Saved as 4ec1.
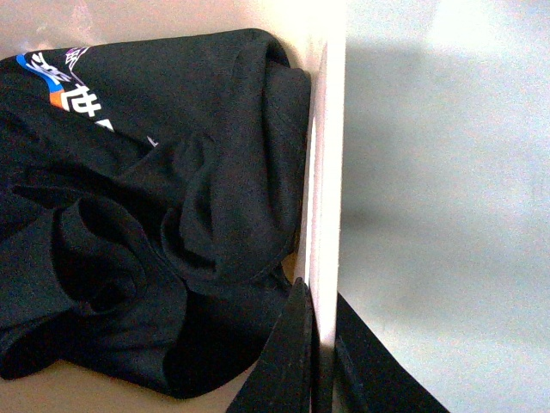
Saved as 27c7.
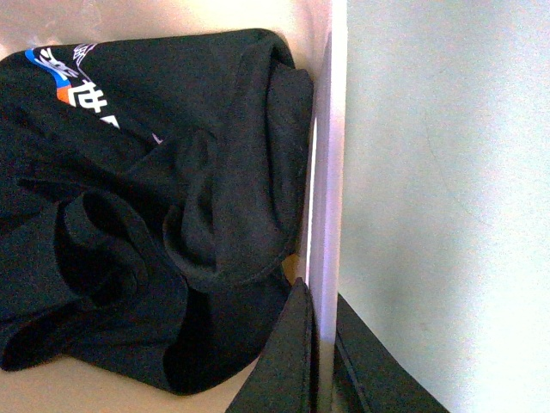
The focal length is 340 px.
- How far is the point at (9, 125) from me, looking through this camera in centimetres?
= 25.9
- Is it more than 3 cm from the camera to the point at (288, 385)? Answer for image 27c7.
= Yep
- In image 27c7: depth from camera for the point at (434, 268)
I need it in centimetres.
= 32.9
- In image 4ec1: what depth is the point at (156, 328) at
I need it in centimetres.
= 24.7
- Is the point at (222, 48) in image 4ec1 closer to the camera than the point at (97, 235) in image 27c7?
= Yep
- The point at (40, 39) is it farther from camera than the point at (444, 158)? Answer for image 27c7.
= Nope
